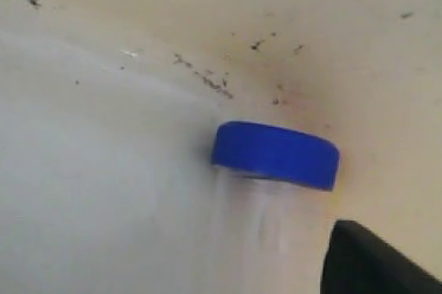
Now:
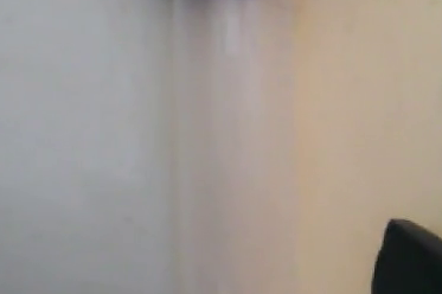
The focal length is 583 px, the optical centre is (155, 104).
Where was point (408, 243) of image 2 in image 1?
on the gripper
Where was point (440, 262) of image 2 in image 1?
on the gripper
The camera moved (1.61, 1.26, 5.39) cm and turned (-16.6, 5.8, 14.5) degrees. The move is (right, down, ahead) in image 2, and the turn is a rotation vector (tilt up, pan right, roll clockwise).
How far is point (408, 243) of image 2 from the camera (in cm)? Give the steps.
In image 1: it moves with the camera, so can't triangulate
Depth by eye: about 11.0 cm
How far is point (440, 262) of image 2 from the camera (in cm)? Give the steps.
In image 1: it moves with the camera, so can't triangulate
Depth by eye: about 10.0 cm
